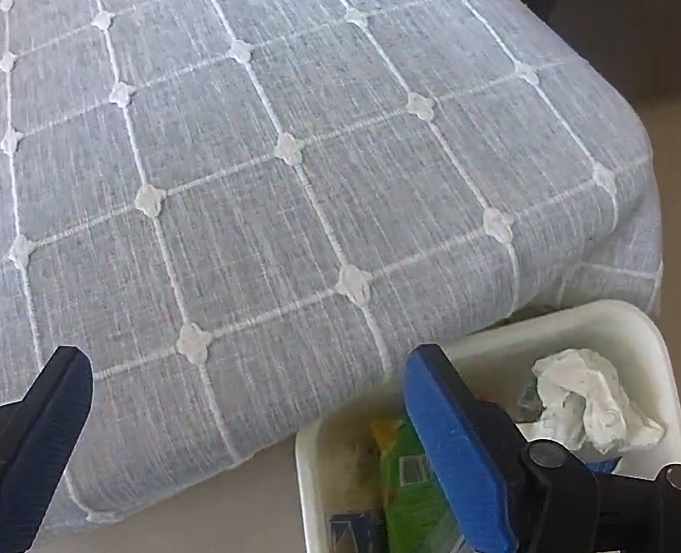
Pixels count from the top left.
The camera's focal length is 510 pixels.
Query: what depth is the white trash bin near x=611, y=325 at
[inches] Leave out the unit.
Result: 10.9
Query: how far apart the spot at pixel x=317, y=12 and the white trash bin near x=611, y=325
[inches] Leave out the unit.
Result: 10.0
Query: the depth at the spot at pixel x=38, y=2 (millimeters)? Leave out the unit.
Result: 277
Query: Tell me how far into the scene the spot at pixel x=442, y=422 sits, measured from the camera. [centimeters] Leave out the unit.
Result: 9.7
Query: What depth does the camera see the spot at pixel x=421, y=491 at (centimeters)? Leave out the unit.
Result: 36.5
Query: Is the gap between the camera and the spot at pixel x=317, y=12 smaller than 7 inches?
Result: no
